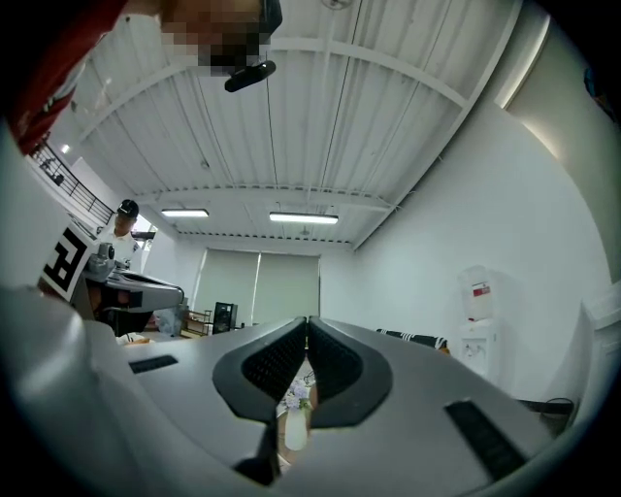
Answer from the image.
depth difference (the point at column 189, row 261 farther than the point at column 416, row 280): 5.4 ft
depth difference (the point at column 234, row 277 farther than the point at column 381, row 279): 3.2 ft
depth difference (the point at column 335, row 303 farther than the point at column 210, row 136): 5.6 ft
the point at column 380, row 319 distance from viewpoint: 6.8 ft
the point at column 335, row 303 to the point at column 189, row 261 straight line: 12.2 ft
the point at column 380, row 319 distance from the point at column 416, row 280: 3.2 ft
